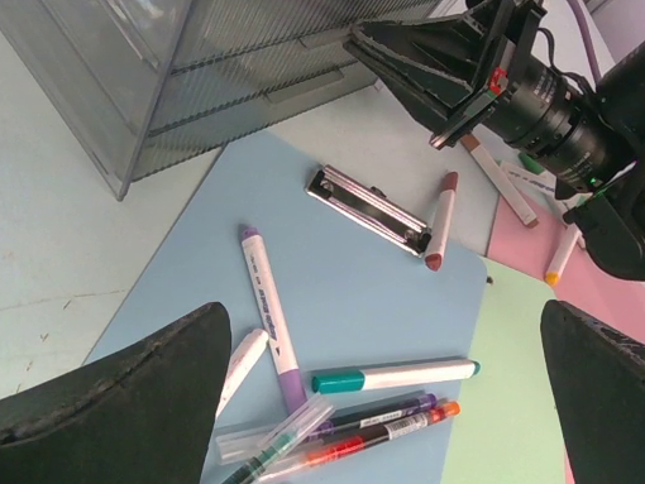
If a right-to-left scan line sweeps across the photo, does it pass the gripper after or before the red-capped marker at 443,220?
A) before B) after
B
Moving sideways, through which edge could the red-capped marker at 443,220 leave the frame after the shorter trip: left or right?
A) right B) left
A
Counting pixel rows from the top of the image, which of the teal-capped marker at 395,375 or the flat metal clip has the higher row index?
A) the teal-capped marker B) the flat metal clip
A
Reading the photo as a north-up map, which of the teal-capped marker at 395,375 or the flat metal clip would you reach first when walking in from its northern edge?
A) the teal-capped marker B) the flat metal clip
B
